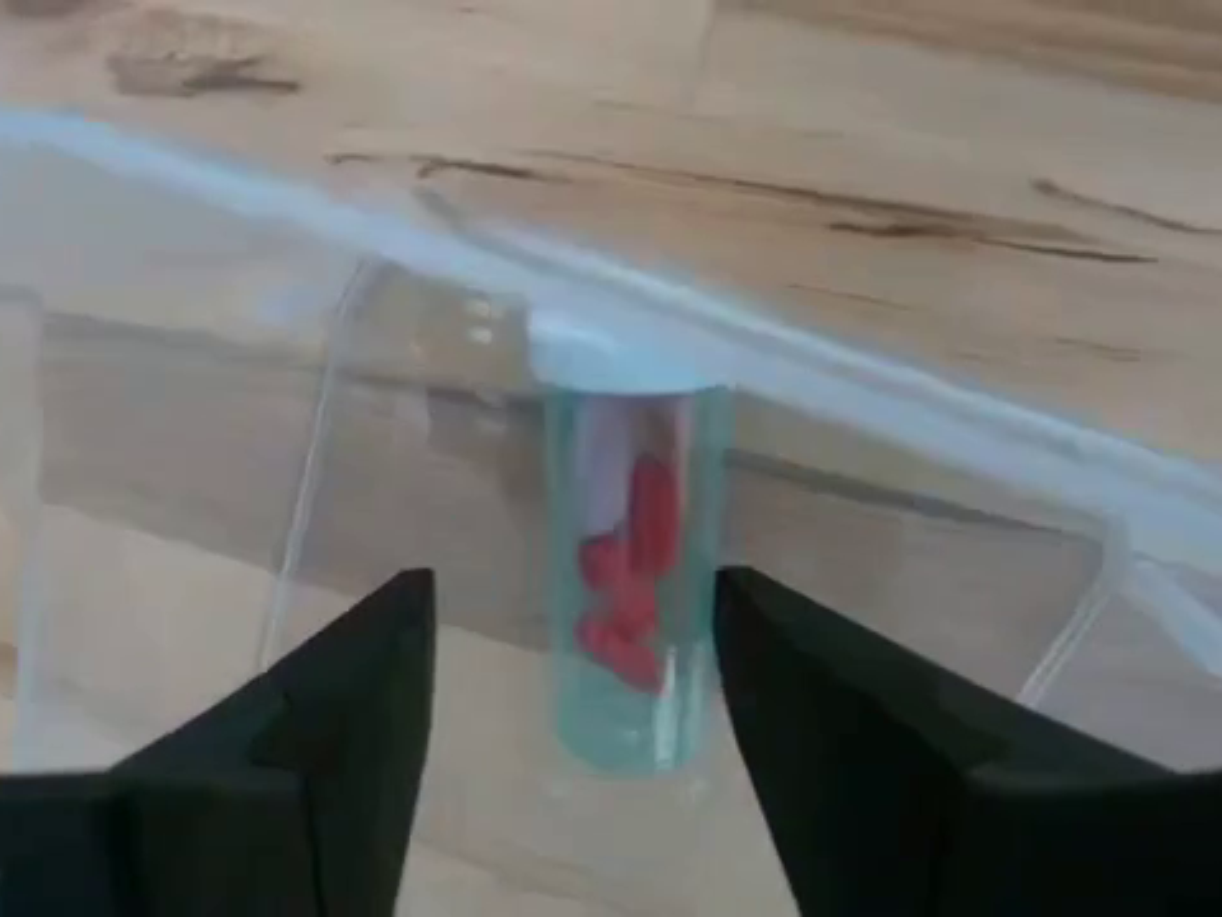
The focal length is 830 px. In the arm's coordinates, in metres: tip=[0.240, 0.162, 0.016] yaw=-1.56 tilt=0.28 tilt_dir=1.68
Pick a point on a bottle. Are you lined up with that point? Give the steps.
Bottle: pixel (637, 592)
Spot straight below the gripper: (609, 548)
Offset right in the picture ≈ 0.005 m
Offset up in the picture ≈ -0.006 m
Picture right, in the arm's axes = (cos(yaw), sin(yaw)) = (cos(-1.56), sin(-1.56)) = (0.011, -1.000)
Picture up, in the arm's axes = (-sin(yaw), cos(yaw)) = (1.000, 0.011)
Move = offset right · picture right + offset up · picture up = 0.005 · (0.011, -1.000) + (-0.006) · (1.000, 0.011) = (-0.006, -0.005) m
Target = tip + move = (0.240, 0.162) + (-0.006, -0.005) = (0.234, 0.157) m
Distance to move = √((-0.006)² + (-0.005)²) = 0.008 m
Lined up (within 0.02 m)? 0.008 < 0.02, so yes
